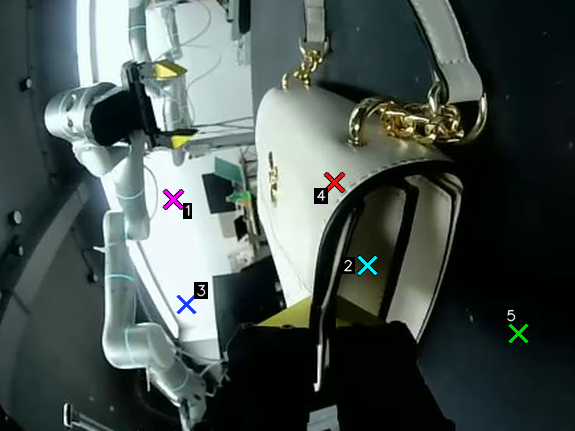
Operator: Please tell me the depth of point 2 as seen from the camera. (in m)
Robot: 0.12
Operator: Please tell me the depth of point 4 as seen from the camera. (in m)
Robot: 0.10
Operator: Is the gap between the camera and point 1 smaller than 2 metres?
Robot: No
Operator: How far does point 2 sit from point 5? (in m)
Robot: 0.07
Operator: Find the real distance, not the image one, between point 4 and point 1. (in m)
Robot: 3.62
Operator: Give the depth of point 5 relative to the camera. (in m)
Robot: 0.07
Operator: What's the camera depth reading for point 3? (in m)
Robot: 4.44
